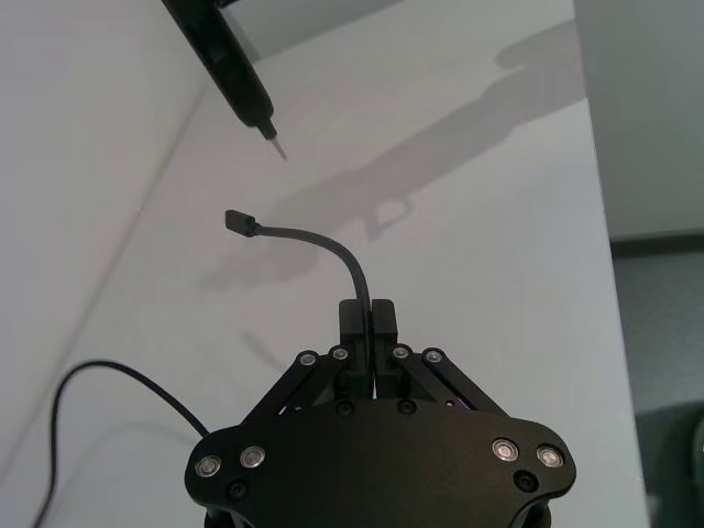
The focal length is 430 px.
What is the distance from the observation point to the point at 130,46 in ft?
2.09

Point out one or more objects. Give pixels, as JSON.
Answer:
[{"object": "cable", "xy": [331, 245]}, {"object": "driver", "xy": [248, 89]}, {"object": "plug", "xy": [237, 220]}]

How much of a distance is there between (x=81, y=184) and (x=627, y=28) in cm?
79.0

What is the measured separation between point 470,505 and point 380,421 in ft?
0.10

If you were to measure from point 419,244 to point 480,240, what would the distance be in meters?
0.05

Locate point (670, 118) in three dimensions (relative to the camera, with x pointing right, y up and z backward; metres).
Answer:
(0.533, 0.246, -0.715)

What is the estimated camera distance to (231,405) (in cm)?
31.7

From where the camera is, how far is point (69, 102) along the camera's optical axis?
1.758 ft

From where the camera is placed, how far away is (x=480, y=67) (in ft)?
1.49

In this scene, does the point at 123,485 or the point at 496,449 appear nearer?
the point at 496,449

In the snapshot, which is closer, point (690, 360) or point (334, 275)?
point (334, 275)

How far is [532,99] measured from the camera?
0.39m

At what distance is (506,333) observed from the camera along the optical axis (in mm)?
268

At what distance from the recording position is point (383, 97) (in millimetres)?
498

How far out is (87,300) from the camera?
20.36 inches

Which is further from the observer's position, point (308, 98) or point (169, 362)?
point (308, 98)

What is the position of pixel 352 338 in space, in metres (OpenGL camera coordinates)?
(0.001, -0.028, -0.165)

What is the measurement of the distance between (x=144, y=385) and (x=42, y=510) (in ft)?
0.39
